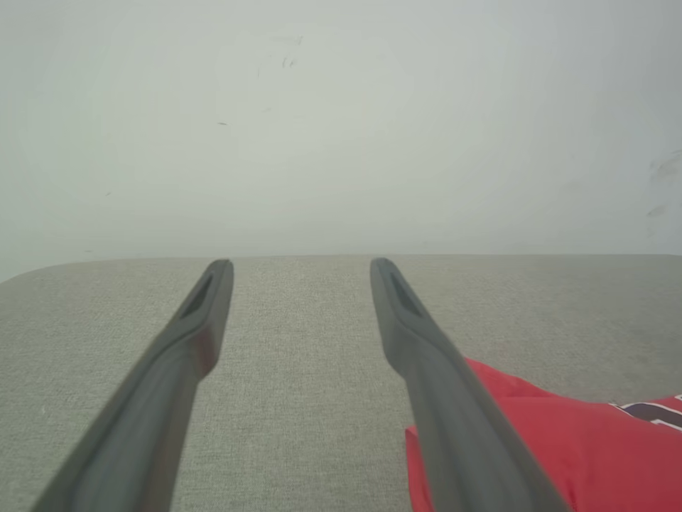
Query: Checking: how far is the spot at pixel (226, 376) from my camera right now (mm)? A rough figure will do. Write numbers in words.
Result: Two hundred seventy-five millimetres
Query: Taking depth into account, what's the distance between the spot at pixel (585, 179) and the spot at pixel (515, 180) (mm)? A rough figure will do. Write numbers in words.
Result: One hundred forty-four millimetres
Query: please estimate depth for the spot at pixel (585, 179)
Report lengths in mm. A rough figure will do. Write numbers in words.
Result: Six hundred eighty millimetres
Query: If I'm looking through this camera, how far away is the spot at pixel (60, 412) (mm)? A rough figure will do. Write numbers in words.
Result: Two hundred thirty-seven millimetres
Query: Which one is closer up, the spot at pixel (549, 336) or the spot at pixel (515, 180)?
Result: The spot at pixel (549, 336)
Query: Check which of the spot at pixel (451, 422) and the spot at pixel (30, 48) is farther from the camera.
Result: The spot at pixel (30, 48)
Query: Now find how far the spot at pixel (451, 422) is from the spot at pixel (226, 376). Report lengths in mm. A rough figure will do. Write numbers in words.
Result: Two hundred forty-nine millimetres
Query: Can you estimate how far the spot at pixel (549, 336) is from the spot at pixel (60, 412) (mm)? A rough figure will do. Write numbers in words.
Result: Four hundred twenty millimetres
